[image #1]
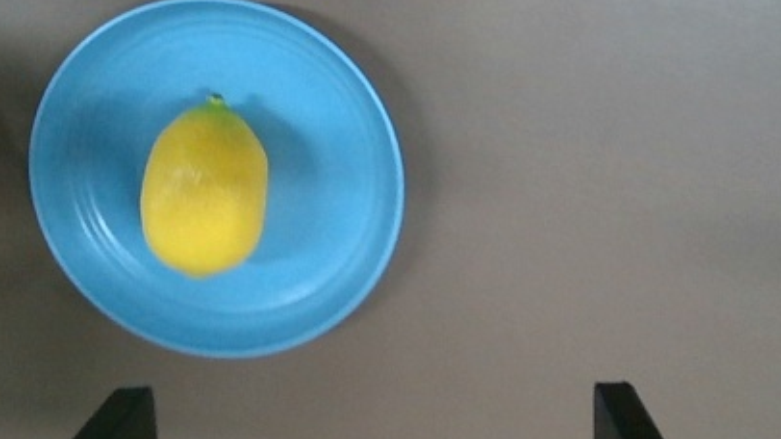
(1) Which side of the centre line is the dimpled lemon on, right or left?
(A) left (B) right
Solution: A
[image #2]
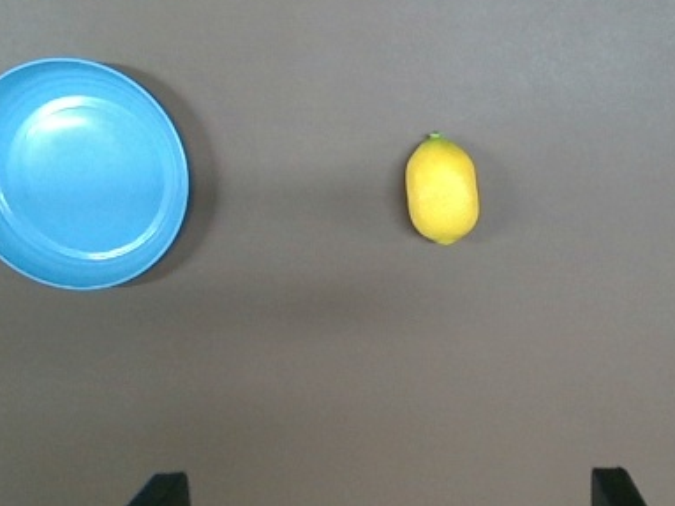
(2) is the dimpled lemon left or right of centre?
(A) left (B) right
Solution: B
